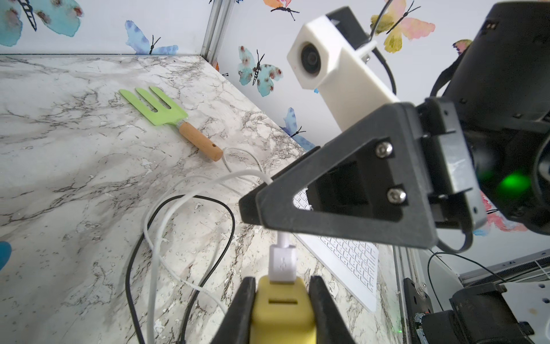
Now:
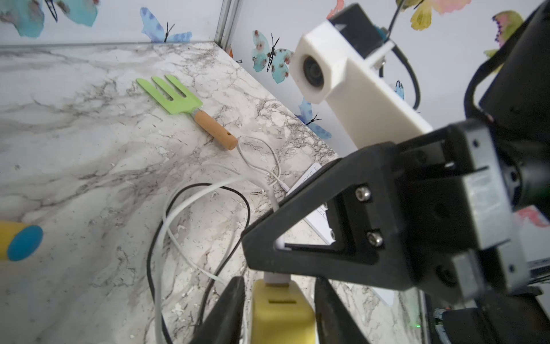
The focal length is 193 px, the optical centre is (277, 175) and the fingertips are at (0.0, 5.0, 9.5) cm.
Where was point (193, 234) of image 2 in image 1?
[175, 246]
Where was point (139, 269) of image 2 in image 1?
[117, 284]
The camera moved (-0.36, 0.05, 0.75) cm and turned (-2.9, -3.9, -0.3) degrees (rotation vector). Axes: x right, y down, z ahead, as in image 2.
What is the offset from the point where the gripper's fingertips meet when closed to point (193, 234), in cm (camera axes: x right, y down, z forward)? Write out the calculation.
Match in image 1: (175, 246)
Lens distortion: small
Without the rotation = (175, 246) rotated by (2.9, 3.9, 0.3) degrees = (192, 233)
Disparity in x = 192 - 193 = -1 px, too small to triangulate
Estimated depth ≈ 23.4 cm
Right of the camera ≈ -10.2 cm
Down from the camera ≈ 6.7 cm
From the fingertips = (right, down, depth) - fingertips = (-10.2, 6.7, 23.4) - (0.0, 5.0, 9.5) = (-10.2, 1.7, 13.9) cm
Between the fingers? no
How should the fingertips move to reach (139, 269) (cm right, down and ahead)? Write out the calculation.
Match in image 1: (117, 284)
Lens distortion: small
Without the rotation = (117, 284) rotated by (2.9, 3.9, 0.3) degrees = (141, 266)
Disparity in y = 266 - 269 = -3 px, too small to triangulate
Estimated depth ≈ 19.1 cm
Right of the camera ≈ -13.7 cm
Down from the camera ≈ 8.7 cm
From the fingertips = (right, down, depth) - fingertips = (-13.7, 8.7, 19.1) - (0.0, 5.0, 9.5) = (-13.7, 3.7, 9.6) cm
Between the fingers? no
